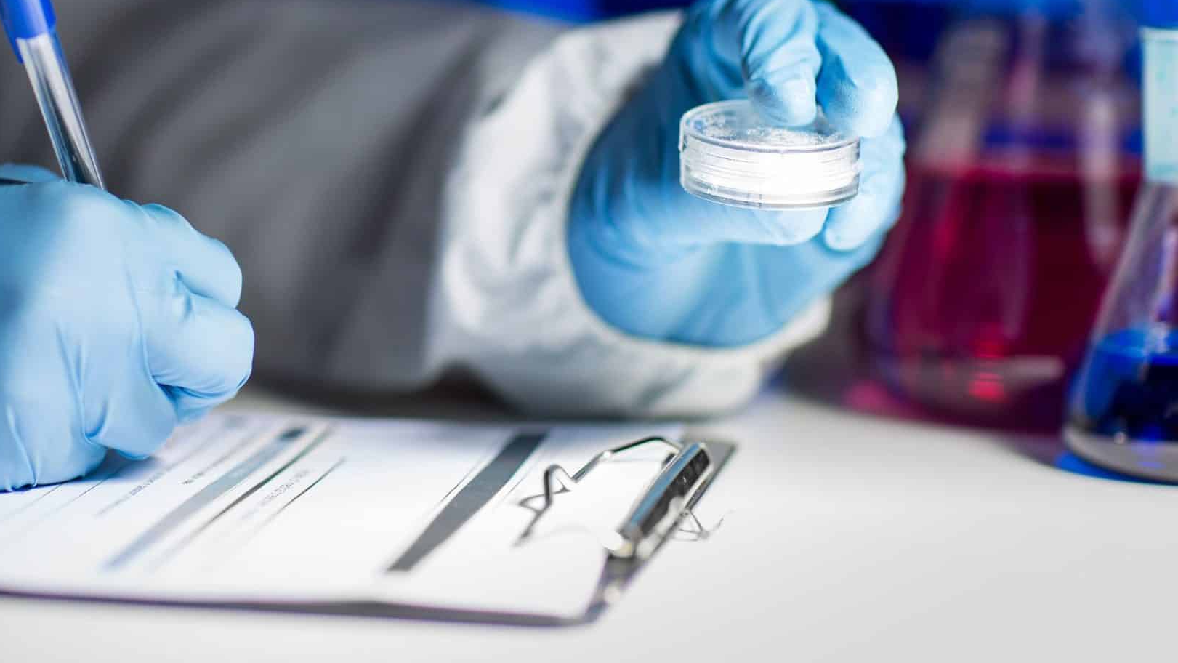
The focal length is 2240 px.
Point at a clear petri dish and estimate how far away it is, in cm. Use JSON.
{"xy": [766, 159], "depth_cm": 56.6}
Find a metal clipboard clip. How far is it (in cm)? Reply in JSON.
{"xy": [650, 503], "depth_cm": 59.5}
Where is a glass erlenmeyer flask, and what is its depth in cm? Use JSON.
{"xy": [1034, 91], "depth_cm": 73.4}
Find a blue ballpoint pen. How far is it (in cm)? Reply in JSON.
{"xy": [35, 33], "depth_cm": 60.7}
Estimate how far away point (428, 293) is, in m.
0.728
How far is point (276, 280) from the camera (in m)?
0.784
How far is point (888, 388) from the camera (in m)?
0.731
